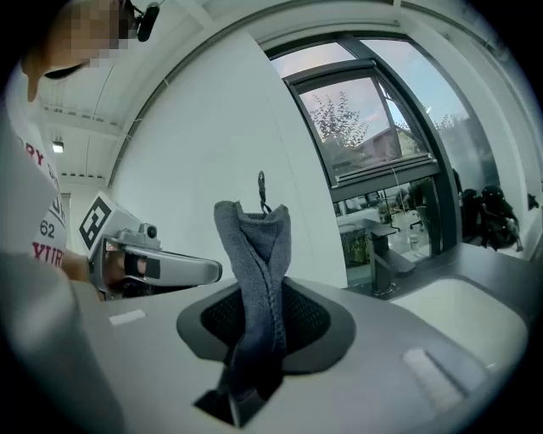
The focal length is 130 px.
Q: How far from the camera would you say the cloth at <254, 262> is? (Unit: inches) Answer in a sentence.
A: The distance between the lens and the cloth at <254, 262> is 3.2 inches.
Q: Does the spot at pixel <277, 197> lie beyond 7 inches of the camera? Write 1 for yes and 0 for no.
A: 1
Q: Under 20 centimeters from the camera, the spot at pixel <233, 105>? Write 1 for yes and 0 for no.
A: 0
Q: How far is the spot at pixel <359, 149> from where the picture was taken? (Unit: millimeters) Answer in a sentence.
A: Looking through the camera, the spot at pixel <359, 149> is about 575 millimeters away.
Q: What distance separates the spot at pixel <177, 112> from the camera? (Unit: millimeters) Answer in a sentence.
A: Along the camera's viewing axis, the spot at pixel <177, 112> is 704 millimeters out.
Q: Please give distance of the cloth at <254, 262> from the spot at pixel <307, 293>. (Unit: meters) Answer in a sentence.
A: The segment joining the cloth at <254, 262> and the spot at pixel <307, 293> has a length of 0.039 meters.
